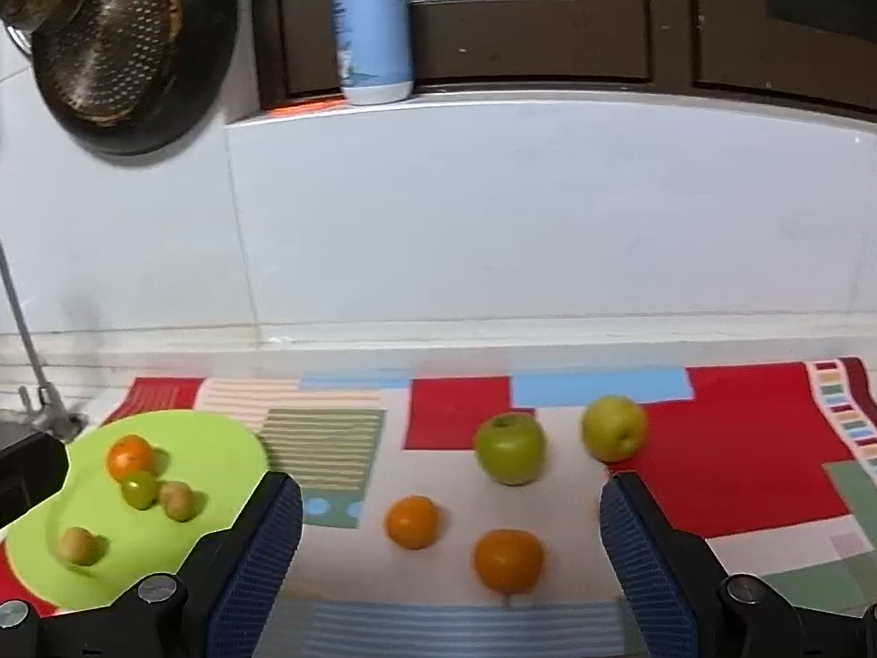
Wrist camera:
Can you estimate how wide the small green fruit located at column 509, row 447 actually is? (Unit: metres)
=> 0.05 m
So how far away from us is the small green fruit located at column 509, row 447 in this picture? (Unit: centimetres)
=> 35 cm
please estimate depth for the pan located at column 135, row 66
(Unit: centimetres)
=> 35 cm
